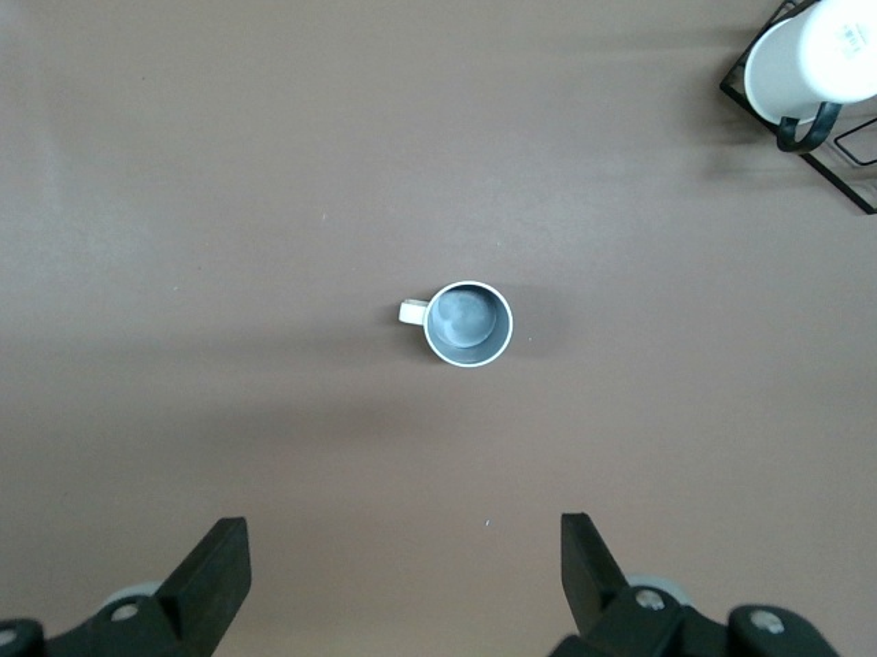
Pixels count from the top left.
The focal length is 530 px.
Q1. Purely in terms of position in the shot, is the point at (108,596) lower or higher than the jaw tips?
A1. Lower

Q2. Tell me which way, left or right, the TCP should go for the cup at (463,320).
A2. Right

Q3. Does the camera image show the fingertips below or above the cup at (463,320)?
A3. Below

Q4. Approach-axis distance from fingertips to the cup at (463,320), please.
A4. 42.9 centimeters

